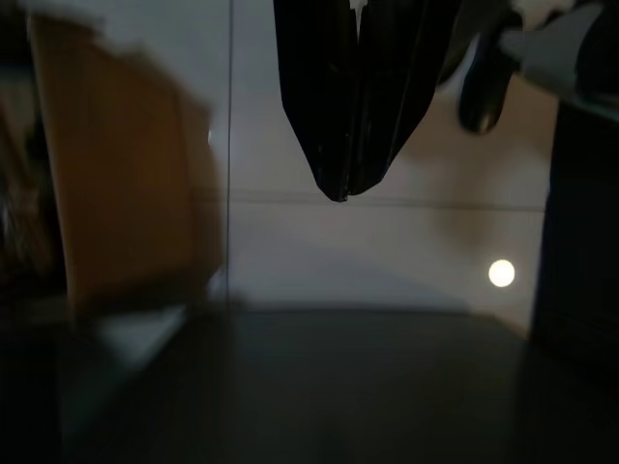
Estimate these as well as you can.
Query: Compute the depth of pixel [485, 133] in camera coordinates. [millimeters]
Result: 596 millimeters
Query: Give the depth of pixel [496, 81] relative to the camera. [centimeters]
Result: 54.3 centimeters
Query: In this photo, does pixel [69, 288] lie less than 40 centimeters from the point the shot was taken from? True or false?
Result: True
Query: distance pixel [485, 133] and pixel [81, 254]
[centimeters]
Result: 57.0 centimeters
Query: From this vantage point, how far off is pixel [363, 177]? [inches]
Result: 3.5 inches
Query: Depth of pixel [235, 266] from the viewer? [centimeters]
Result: 59.5 centimeters
